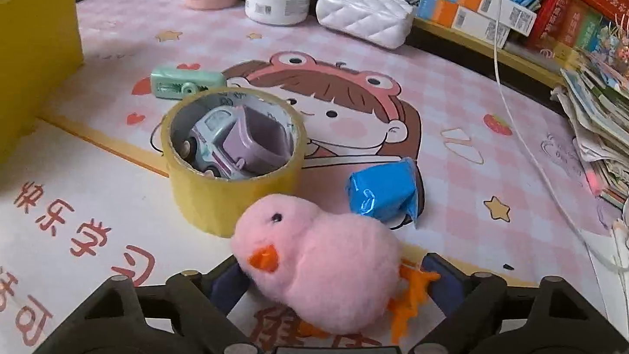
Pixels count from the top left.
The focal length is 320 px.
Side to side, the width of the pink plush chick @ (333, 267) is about 42 mm.
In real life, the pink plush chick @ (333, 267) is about 66 mm long.
